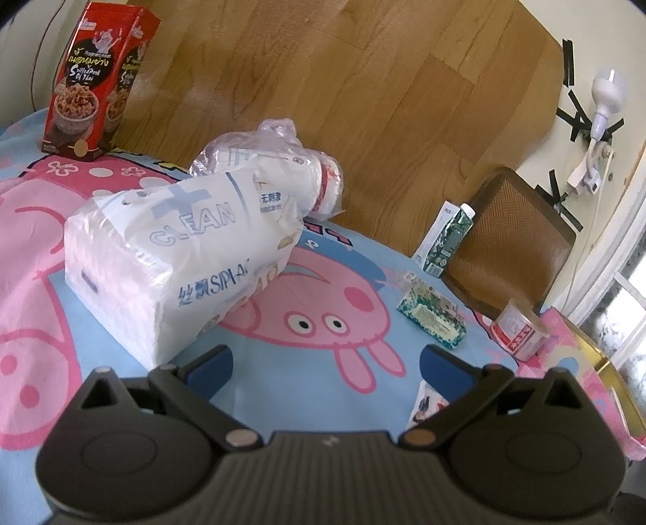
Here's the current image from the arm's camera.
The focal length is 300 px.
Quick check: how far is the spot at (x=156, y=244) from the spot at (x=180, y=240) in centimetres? ~1.2 centimeters.
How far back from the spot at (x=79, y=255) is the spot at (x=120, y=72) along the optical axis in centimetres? ~9.8 centimeters.
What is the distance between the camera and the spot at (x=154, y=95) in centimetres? ~33.3 centimeters.
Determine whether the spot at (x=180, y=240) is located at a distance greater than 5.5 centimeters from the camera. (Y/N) Y.
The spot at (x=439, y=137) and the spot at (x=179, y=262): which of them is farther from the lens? The spot at (x=439, y=137).
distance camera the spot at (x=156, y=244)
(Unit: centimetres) ~10.2 centimeters.
